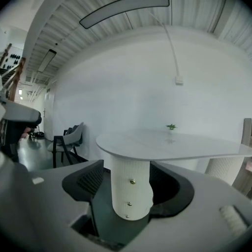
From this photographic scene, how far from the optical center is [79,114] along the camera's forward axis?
1.166 metres

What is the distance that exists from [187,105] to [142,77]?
0.576 m

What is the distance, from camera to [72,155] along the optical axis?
133.9cm

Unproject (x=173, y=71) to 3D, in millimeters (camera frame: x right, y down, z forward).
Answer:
(538, -617, 626)

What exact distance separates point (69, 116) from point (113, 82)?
3.642ft

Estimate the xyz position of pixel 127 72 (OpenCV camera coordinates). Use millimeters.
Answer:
(20, -686, 817)

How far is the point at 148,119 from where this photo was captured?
77.2 cm

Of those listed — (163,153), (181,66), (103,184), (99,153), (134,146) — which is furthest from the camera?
(99,153)

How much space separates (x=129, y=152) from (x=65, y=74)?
243.5 cm

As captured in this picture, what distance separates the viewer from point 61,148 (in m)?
0.775

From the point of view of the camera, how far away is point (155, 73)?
0.703 meters

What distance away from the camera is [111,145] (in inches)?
11.23

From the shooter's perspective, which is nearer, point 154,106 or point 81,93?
point 154,106

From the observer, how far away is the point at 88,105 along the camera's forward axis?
3.500 feet

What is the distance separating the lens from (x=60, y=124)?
1452 mm

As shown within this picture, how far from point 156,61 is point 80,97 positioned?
129.5cm

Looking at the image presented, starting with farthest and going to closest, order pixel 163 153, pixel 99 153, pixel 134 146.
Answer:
pixel 99 153 > pixel 134 146 > pixel 163 153

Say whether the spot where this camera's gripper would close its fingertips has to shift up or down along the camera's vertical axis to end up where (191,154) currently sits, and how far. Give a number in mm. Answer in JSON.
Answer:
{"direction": "down", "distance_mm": 60}

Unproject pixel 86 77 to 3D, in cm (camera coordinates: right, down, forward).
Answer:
(-68.9, -84.8, 107.2)

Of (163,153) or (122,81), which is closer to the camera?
(163,153)

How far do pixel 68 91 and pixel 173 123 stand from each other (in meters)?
2.000

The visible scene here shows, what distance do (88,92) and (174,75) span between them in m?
1.224

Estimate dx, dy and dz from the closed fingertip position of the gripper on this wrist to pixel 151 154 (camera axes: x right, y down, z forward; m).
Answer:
(0.091, 0.046, 0.125)

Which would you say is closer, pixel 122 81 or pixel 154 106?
pixel 154 106

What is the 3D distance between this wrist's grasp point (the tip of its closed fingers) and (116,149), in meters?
0.156

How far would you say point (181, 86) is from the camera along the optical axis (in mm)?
620

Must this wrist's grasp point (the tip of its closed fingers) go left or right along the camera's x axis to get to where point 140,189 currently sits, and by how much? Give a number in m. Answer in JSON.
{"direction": "right", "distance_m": 0.075}
